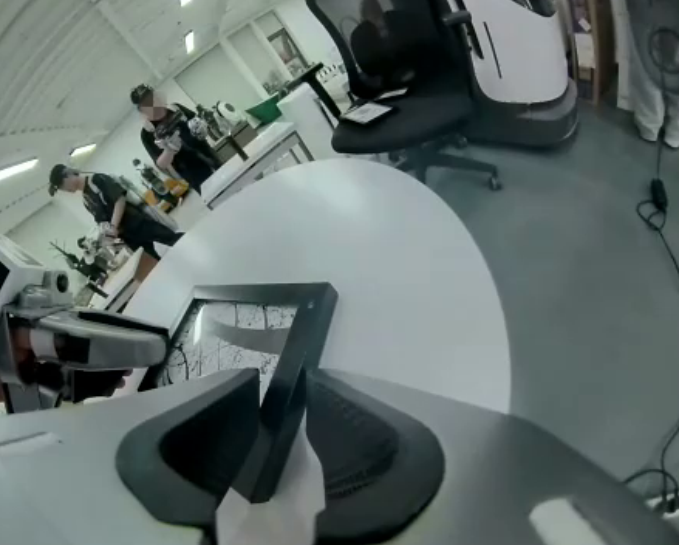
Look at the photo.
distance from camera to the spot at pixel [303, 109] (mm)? Approximately 3095mm
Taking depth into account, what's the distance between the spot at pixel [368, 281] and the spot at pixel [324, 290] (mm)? Approximately 27mm
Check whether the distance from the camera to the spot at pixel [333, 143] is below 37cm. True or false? False
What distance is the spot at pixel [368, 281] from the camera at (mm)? Approximately 139mm
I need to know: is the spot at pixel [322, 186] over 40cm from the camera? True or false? False
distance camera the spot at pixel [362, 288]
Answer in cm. Approximately 13.8cm
